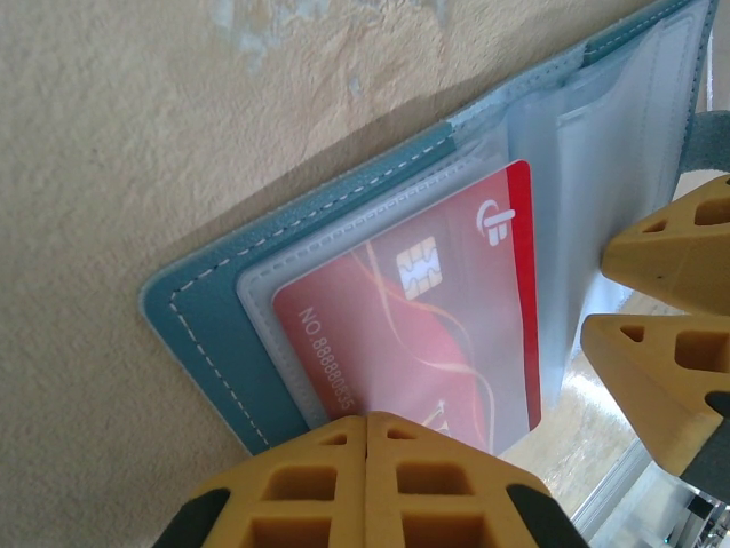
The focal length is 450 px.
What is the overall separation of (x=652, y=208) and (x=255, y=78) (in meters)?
0.142

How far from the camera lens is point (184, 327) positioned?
6.6 cm

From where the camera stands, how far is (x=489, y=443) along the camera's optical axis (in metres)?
0.124

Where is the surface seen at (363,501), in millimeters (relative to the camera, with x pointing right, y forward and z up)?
(0, 61, -31)

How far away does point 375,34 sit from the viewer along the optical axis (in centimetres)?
7.0

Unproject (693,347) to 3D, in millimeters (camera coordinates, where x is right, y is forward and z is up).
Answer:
(78, 105, -17)

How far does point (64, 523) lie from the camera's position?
2.69 inches

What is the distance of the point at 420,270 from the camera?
8.4cm

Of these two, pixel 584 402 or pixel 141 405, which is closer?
pixel 141 405

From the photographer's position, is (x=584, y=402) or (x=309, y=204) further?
(x=584, y=402)

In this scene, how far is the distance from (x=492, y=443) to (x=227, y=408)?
0.081m

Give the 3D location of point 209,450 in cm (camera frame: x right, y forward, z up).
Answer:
(-2.8, 8.0, -3.2)

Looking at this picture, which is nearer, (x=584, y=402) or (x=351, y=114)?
(x=351, y=114)

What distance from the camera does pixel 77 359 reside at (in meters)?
0.060

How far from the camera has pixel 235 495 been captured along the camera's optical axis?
0.206 feet

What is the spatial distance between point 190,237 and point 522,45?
0.249ft

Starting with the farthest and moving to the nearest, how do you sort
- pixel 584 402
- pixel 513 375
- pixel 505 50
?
1. pixel 584 402
2. pixel 513 375
3. pixel 505 50

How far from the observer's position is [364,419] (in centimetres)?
8.8

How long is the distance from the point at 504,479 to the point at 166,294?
5.6cm

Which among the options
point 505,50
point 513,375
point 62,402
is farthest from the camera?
point 513,375

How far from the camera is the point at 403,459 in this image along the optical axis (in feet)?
0.237

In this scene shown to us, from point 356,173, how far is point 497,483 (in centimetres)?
5.2

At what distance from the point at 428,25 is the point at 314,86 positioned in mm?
25
